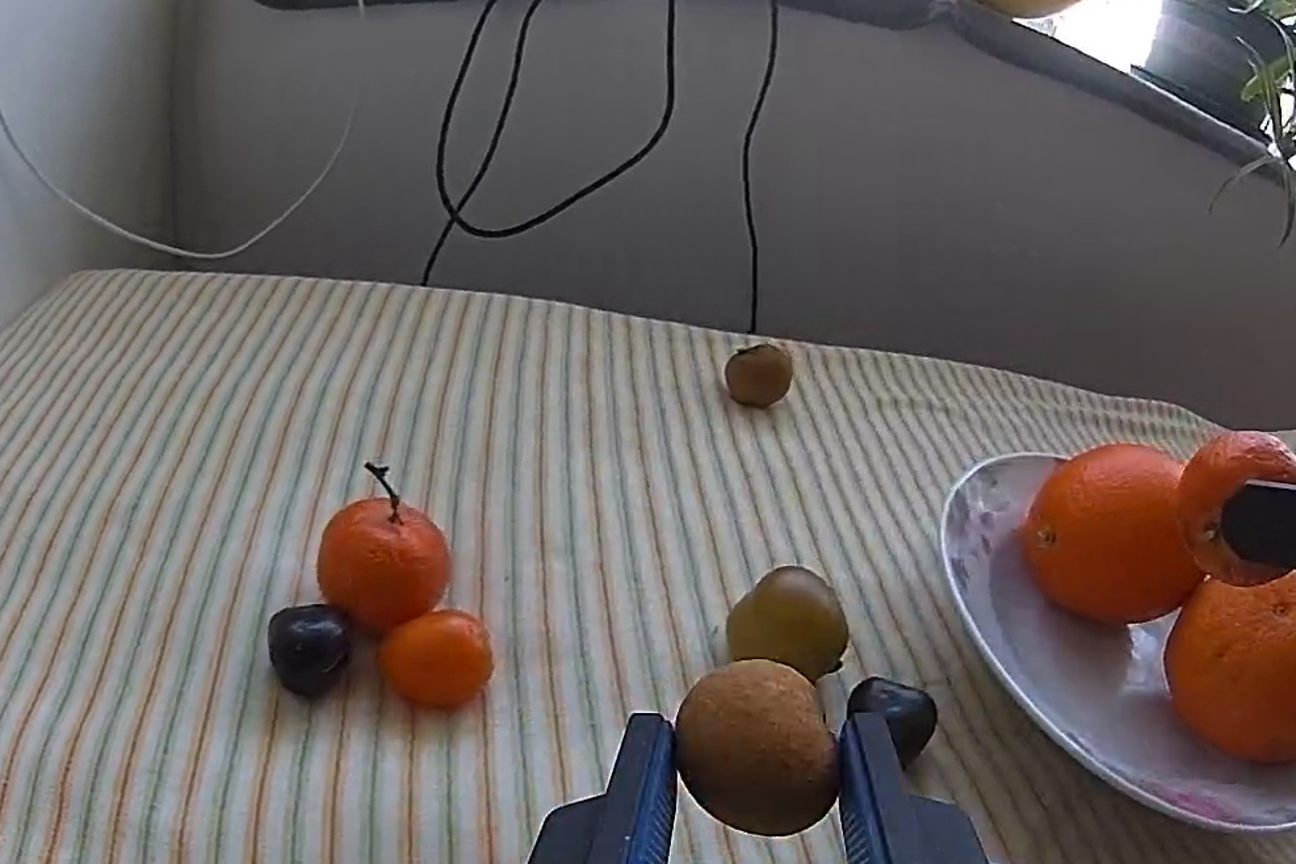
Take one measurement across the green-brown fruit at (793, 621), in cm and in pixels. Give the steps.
True span ~ 3.3 cm
Endpoints: (734, 604), (849, 637)
Span in the image = sqrt((849 - 734)**2 + (637 - 604)**2) = 120 px
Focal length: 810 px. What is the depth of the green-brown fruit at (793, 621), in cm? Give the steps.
Distance from the camera = focal length * true span / span in the image = 810 * 3.3 / 120 = 22.3 cm
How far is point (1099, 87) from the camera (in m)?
0.459
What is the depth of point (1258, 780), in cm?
21.1
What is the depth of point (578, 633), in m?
0.219
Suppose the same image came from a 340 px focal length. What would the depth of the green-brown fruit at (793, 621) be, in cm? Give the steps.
Distance from the camera = focal length * true span / span in the image = 340 * 3.3 / 120 = 9.3 cm
